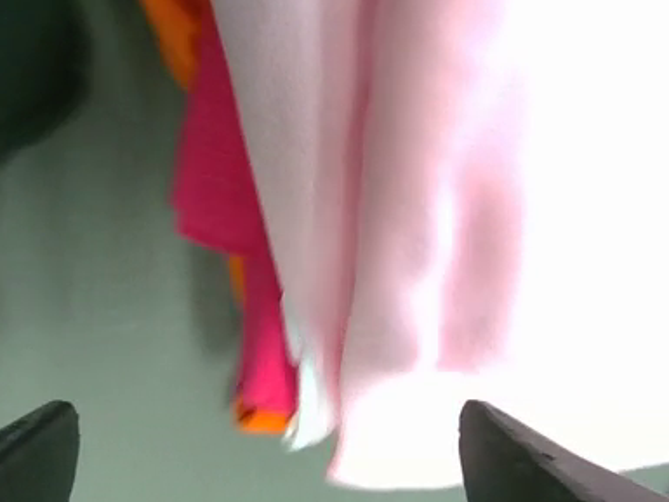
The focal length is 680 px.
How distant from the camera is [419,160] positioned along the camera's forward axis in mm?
140

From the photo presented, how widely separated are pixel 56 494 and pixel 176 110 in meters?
0.092

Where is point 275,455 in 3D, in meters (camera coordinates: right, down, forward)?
(-0.020, 0.070, 0.228)

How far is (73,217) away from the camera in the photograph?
0.534 feet

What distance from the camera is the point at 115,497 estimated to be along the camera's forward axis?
20.0cm

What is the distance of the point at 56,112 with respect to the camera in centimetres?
15.1

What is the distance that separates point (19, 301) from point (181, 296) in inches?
1.67

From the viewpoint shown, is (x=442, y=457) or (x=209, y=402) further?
(x=209, y=402)

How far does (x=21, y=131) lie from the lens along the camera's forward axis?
5.81 inches

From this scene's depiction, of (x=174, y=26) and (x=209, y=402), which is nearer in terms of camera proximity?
(x=174, y=26)

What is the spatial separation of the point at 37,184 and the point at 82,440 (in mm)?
76

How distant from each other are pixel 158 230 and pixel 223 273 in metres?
0.024

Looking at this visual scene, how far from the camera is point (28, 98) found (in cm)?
14.5

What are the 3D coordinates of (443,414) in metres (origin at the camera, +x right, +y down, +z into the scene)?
(0.026, 0.040, 0.164)

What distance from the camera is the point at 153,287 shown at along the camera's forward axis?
181 millimetres

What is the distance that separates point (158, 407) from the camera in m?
0.196

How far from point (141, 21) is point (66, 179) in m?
0.040

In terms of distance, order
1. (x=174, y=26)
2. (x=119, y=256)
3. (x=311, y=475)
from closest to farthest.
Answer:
(x=174, y=26) → (x=119, y=256) → (x=311, y=475)

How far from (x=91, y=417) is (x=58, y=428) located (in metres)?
0.062

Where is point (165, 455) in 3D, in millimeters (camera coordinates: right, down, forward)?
(-52, 64, 204)

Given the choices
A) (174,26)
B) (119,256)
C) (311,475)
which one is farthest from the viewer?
(311,475)

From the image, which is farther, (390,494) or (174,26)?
(390,494)

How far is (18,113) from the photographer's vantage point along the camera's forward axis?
0.475 feet
